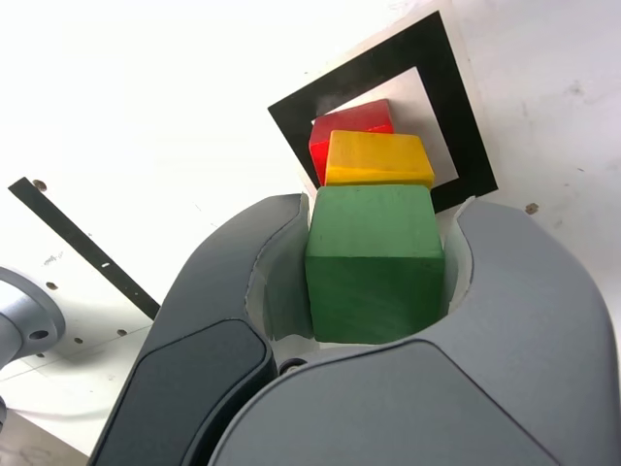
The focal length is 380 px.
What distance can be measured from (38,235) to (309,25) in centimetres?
24.7

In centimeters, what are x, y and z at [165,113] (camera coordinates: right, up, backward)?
(-8.2, 6.9, -21.8)

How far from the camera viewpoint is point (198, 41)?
0.194 metres

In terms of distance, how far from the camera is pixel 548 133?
0.203 m

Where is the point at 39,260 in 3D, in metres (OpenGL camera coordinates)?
(-0.213, -0.022, -0.297)

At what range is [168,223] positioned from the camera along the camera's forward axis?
26.4 centimetres

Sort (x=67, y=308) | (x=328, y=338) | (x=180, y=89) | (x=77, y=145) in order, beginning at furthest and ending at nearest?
(x=67, y=308)
(x=77, y=145)
(x=180, y=89)
(x=328, y=338)

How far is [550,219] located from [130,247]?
0.286 meters

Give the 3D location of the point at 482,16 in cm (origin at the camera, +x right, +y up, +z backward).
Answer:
(8.2, 10.2, -17.6)

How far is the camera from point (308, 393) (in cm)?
5.7

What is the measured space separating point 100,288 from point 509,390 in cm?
32.5

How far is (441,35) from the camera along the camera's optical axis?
0.182 metres

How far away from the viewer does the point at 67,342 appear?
35.6 cm

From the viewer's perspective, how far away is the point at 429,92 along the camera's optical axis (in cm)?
19.7

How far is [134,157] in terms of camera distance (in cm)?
23.6

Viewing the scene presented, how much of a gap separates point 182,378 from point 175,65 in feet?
0.609

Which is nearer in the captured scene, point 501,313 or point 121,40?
point 501,313

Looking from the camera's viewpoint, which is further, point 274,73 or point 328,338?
point 274,73

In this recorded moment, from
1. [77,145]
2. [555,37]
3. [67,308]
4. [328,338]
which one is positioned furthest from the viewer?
[67,308]

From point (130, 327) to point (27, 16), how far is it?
24.0 centimetres

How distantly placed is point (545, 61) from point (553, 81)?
0.011 m

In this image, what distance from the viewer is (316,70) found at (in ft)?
0.645

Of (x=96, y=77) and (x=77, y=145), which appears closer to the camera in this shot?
(x=96, y=77)
